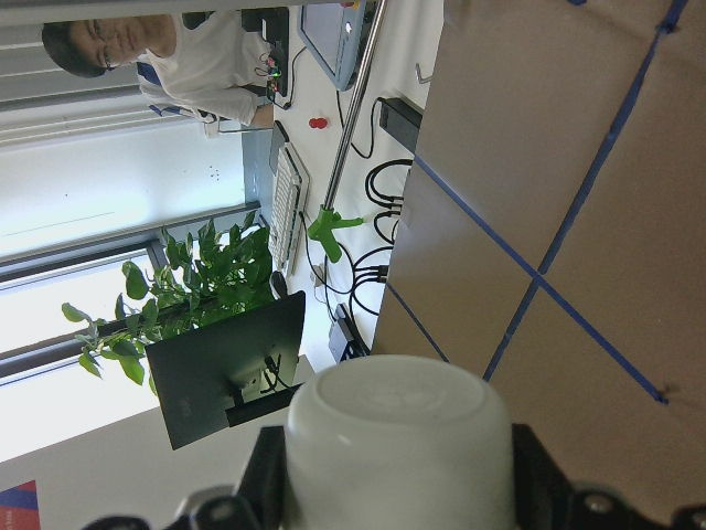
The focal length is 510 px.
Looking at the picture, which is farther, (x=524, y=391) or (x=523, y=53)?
(x=524, y=391)

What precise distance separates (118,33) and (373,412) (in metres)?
1.46

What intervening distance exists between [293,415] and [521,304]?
485mm

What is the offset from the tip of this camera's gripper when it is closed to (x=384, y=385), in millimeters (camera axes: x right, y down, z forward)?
(-4, -26, -26)

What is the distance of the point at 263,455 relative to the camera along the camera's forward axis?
134 mm

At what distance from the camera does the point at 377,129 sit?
87.0 cm

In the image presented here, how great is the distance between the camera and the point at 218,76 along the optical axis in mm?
1484

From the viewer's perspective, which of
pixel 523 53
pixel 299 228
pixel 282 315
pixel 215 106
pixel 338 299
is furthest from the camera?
pixel 215 106

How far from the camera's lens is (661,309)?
16.58 inches

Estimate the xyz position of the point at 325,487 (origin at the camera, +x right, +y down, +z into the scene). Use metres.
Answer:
(-0.007, 0.050, 0.114)

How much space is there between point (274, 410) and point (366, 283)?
0.38m

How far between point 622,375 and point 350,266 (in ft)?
2.32

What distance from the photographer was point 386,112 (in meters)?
0.79

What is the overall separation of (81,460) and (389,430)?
107.01 inches

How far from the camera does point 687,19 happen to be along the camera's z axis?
0.34 m

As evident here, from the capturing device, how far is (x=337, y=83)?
912 millimetres

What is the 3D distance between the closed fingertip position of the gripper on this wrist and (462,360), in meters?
0.56

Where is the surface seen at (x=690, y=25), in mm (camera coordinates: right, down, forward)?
(227, -162, 345)

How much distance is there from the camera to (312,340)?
150.2 centimetres

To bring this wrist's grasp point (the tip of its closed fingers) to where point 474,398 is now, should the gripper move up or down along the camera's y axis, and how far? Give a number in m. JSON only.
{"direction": "up", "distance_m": 0.025}

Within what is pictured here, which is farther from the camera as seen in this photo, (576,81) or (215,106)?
(215,106)

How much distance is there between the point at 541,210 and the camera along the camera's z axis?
508mm

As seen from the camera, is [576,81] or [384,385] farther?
[576,81]

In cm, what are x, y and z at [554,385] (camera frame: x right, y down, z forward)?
(21.6, 13.1, 55.7)

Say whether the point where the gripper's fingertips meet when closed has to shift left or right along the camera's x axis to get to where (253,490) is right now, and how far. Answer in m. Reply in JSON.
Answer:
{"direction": "left", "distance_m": 0.035}

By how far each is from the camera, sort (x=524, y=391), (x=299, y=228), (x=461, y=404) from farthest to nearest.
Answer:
(x=299, y=228), (x=524, y=391), (x=461, y=404)

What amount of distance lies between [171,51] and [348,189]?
745 millimetres
